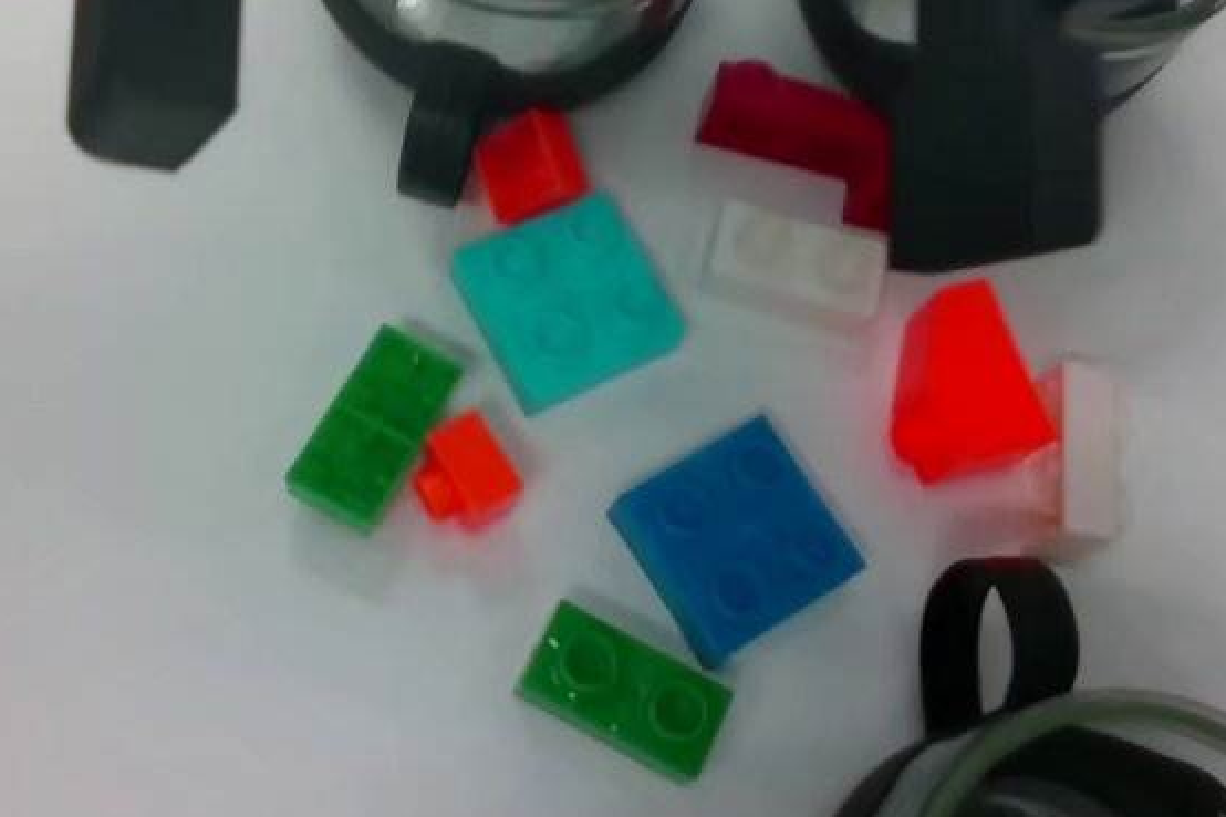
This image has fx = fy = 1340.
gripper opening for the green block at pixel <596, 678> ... 17 mm
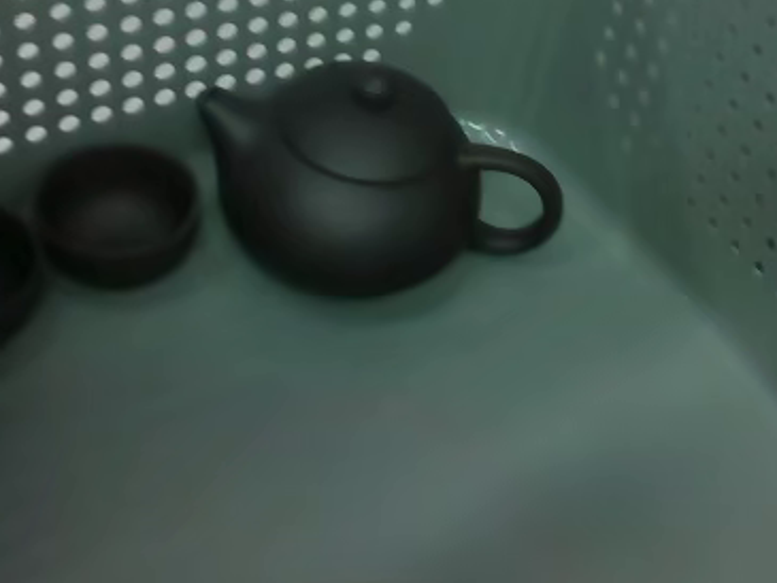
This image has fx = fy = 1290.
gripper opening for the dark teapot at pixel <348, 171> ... 83 mm
